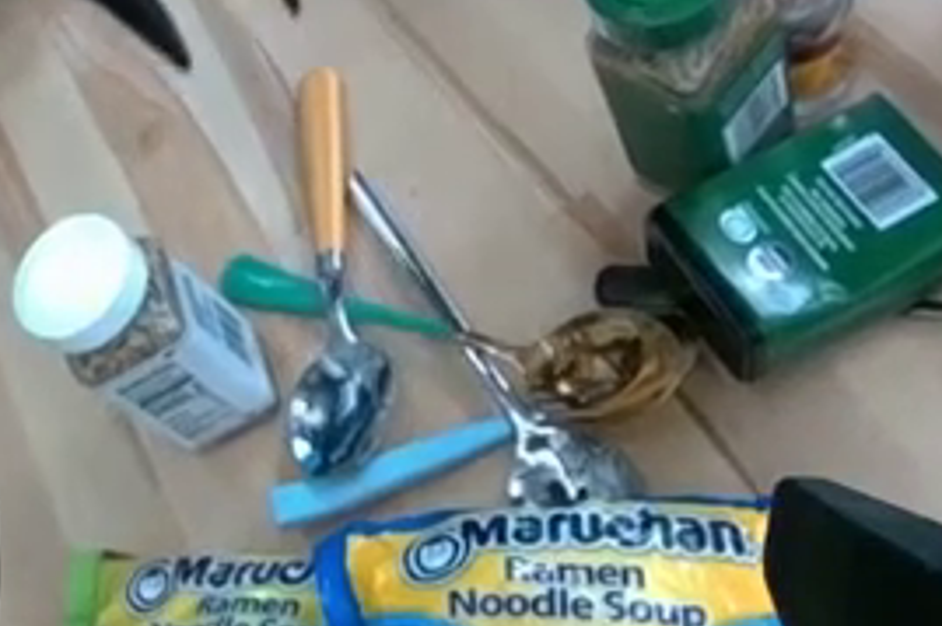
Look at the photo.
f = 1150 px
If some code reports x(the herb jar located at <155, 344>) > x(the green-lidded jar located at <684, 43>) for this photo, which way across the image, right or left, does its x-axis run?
Left

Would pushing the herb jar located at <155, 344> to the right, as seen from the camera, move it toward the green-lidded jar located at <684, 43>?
Yes

